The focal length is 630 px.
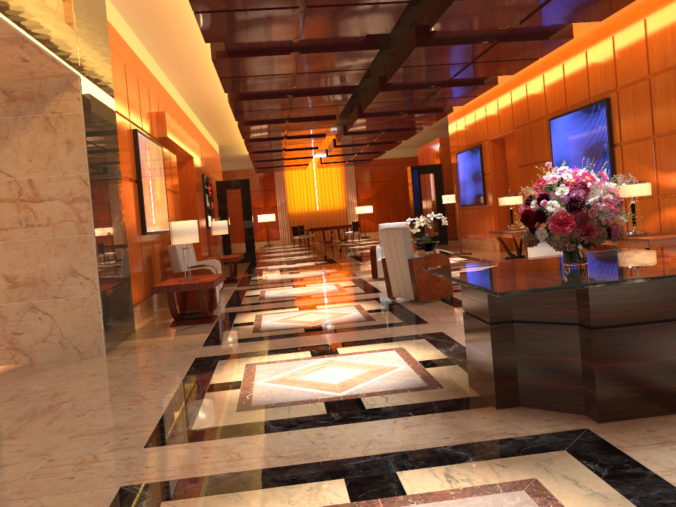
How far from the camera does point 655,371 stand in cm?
330

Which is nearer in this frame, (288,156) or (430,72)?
(430,72)

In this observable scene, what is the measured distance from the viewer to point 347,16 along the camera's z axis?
6.65m

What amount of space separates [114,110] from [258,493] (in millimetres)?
5834

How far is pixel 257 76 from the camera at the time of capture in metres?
9.10

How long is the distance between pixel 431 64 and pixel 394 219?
2196 cm

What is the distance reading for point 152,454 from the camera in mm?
3410

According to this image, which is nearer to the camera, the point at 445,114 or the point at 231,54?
the point at 231,54

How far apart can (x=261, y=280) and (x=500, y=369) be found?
9.57 meters

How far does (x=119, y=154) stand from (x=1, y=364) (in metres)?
2.82

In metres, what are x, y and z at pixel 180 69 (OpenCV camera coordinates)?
(-2.99, -3.48, 11.90)

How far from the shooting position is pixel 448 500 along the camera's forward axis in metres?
2.58

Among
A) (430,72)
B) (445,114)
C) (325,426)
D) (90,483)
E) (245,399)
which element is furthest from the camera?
(445,114)

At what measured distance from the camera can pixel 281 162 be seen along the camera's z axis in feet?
76.5

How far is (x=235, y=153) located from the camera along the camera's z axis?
27.0 metres

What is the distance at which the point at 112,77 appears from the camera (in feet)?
25.2

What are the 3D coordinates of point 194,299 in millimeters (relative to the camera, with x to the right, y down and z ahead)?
(-1982, 635, 8804)

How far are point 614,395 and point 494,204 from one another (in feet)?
38.8

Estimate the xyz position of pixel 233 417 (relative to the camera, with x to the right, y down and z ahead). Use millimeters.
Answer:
(-640, 1001, 3922)

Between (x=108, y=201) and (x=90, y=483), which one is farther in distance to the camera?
(x=108, y=201)

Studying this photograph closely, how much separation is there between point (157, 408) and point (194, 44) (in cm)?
758

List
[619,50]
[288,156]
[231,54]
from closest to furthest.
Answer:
[231,54], [619,50], [288,156]

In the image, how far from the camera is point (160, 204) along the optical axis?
9980mm
